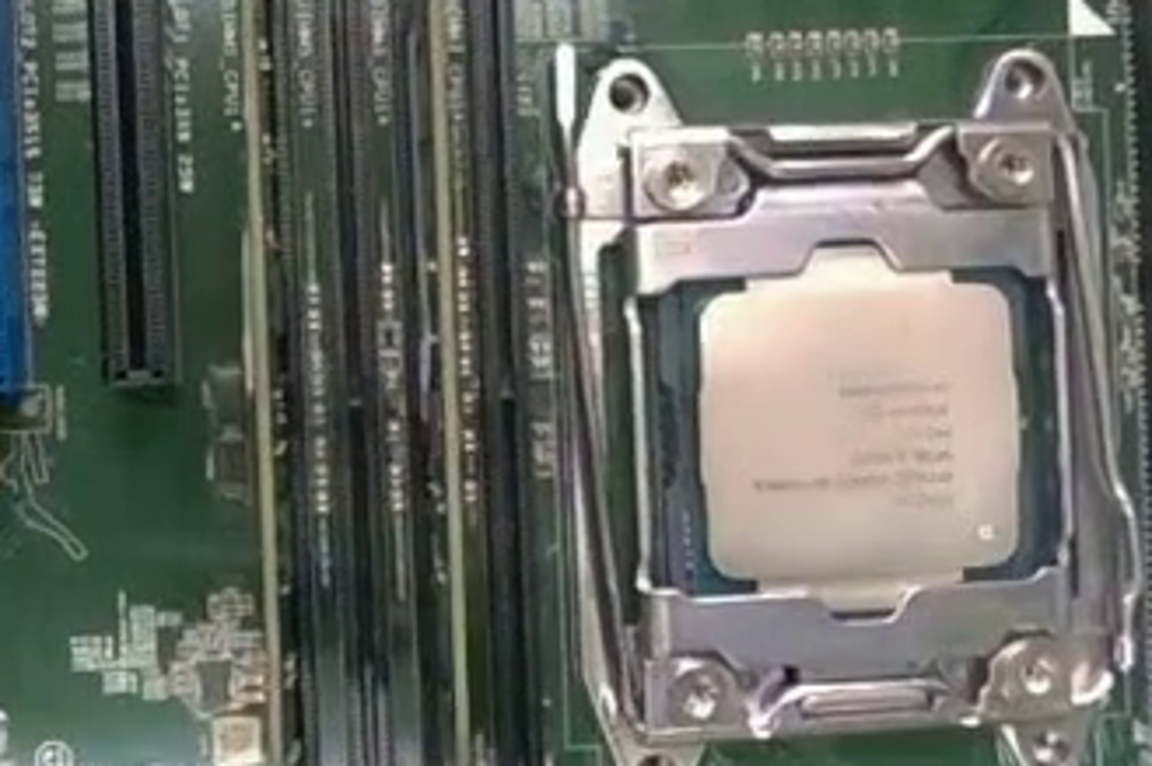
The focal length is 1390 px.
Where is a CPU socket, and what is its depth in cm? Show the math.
Position in the image: (838, 330)
Edge pixels: (568, 431), (1106, 397)
Apparent span = √((1106 - 568)² + (431 - 397)²) = 539 px
True span ≈ 7.6 cm
Distance = focal length × true span / apparent span = 1390 × 7.6 / 539 = 19.6 cm
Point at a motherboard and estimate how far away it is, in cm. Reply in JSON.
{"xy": [239, 145], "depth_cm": 18.9}
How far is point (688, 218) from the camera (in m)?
0.19
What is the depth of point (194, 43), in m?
0.19
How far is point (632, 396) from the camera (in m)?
0.19
